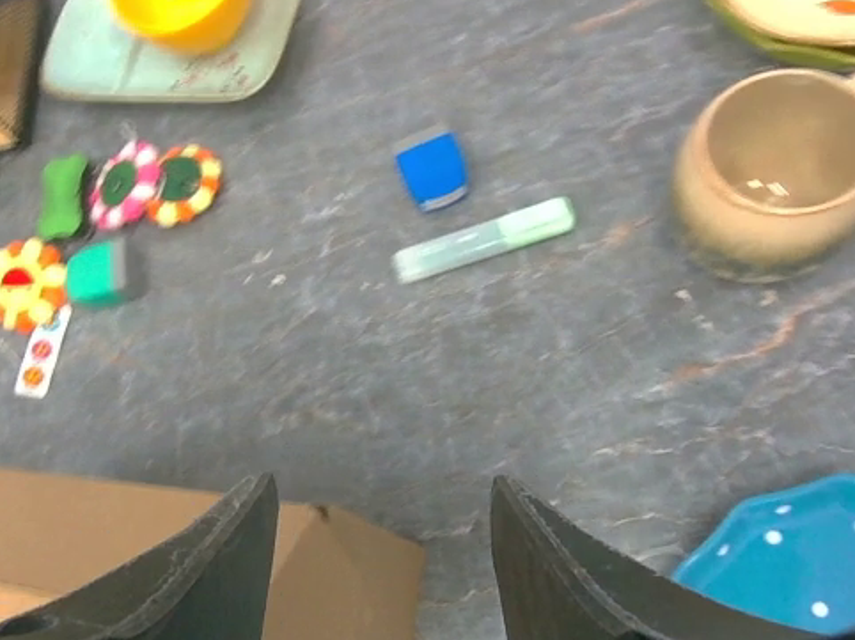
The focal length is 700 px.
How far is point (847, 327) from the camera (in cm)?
39.3
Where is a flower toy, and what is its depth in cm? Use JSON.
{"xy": [132, 174], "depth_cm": 51.8}
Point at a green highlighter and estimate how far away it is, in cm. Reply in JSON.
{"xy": [541, 222], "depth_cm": 43.8}
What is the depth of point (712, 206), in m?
0.349
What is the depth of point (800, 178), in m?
0.396
